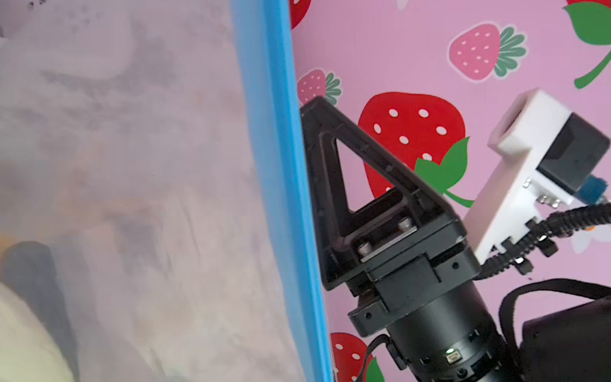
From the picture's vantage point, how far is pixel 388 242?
0.173m

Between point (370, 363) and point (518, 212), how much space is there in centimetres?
49.4

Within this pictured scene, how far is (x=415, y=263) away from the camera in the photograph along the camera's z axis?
0.172m

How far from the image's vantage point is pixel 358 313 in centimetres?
17.9

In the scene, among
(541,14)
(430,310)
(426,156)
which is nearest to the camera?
(430,310)

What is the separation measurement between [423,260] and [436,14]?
1.619 ft

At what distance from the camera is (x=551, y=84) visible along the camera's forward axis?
0.475 m

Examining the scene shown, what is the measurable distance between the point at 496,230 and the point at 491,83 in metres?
0.388

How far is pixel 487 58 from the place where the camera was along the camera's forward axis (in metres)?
0.524

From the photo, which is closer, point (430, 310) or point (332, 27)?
point (430, 310)

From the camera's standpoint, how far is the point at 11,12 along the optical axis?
14.60 inches

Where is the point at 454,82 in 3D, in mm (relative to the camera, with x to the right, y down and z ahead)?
(209, -137, 551)

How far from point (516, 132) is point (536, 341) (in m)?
0.101

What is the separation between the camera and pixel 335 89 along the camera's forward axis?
2.217 feet

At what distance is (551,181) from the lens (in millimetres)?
190

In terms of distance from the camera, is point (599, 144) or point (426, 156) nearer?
point (599, 144)

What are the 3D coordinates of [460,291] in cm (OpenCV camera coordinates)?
(8.3, 5.0, 19.8)

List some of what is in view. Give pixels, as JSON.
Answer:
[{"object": "light blue zipper", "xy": [271, 121]}]
